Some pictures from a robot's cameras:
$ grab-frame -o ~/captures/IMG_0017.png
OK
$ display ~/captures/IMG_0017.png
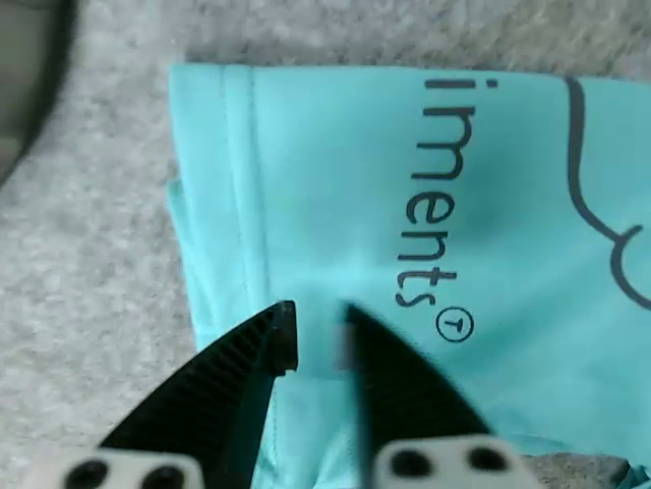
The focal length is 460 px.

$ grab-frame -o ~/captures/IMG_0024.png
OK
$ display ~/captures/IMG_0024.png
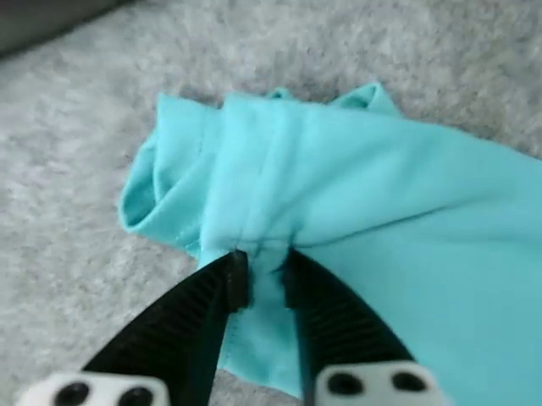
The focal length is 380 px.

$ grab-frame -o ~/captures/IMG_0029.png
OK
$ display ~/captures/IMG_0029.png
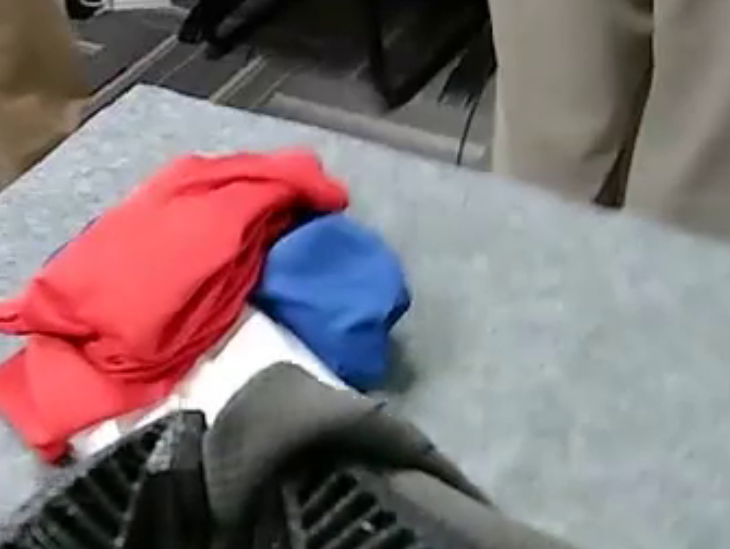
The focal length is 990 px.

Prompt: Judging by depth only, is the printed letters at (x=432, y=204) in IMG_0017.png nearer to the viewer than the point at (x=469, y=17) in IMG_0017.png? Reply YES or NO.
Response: NO.

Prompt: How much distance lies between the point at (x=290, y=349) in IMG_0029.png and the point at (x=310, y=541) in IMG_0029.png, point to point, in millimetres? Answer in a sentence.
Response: It's about 411mm.

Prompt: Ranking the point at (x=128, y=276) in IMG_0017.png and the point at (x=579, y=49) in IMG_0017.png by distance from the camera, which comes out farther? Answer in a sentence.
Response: The point at (x=128, y=276) in IMG_0017.png lies farther out.

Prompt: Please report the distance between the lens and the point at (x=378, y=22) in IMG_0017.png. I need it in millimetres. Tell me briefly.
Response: Roughly 104mm.

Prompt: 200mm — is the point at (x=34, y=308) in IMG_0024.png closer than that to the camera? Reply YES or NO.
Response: YES.

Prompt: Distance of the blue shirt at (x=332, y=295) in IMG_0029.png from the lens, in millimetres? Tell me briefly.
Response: 512mm or so.

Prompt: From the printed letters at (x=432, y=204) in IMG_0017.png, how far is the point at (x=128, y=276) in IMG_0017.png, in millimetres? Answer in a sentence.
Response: The distance is about 93mm.

